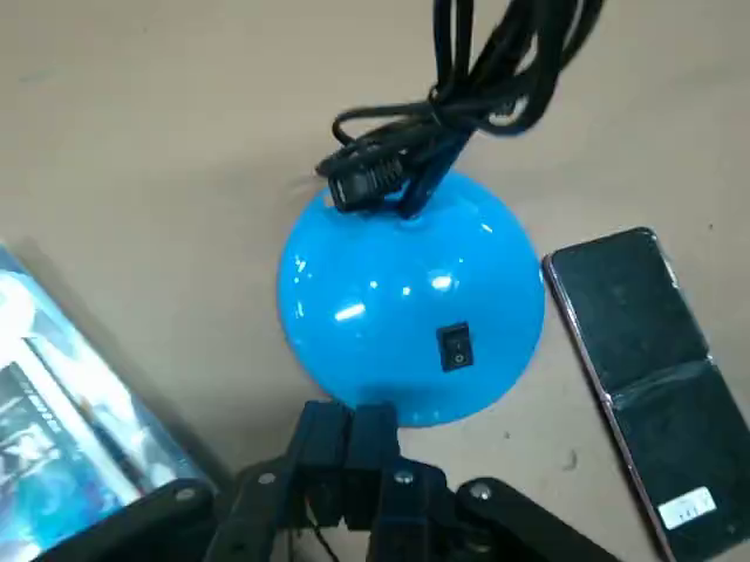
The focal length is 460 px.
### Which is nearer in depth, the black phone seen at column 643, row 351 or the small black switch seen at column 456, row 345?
small black switch

